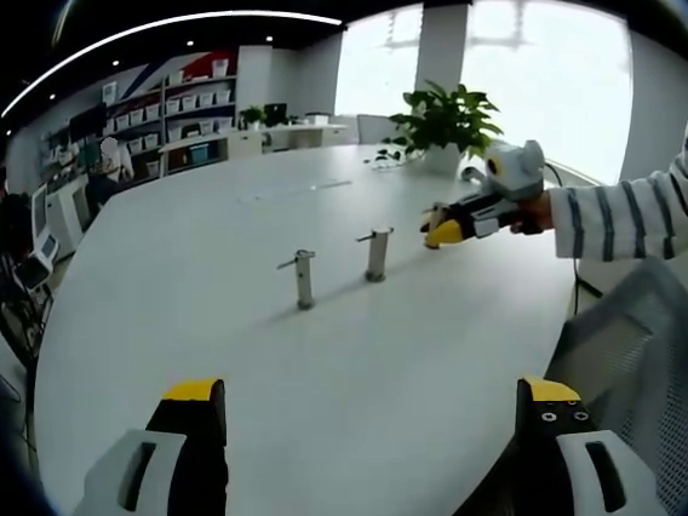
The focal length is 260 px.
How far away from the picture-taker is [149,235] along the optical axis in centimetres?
39.7

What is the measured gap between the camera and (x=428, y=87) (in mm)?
2393

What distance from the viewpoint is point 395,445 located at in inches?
5.70

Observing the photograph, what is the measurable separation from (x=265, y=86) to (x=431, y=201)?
18.114 feet

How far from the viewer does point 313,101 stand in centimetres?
445.6

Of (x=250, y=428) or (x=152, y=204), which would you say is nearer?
(x=250, y=428)

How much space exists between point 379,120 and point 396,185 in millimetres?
1258

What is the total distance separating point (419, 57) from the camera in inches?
90.63

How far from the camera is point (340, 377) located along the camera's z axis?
0.196 m

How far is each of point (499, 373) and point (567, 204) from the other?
0.790 ft

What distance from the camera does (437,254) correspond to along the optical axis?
0.371 meters

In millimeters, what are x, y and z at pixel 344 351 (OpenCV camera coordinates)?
(0, 84, 219)

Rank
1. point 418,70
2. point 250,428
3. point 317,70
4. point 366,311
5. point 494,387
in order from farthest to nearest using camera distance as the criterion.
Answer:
point 317,70, point 418,70, point 366,311, point 494,387, point 250,428

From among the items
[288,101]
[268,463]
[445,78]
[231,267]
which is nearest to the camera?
[268,463]

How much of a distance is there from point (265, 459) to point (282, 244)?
0.294 metres

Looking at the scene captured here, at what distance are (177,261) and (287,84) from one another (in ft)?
19.323

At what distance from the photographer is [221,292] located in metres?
0.278

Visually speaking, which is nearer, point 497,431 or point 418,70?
point 497,431

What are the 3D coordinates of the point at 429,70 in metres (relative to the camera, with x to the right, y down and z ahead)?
(0.926, -2.204, 2.283)

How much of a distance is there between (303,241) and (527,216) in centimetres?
32.5

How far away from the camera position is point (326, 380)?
192mm

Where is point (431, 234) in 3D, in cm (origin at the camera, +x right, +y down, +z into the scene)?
(11.6, -3.2, 32.7)
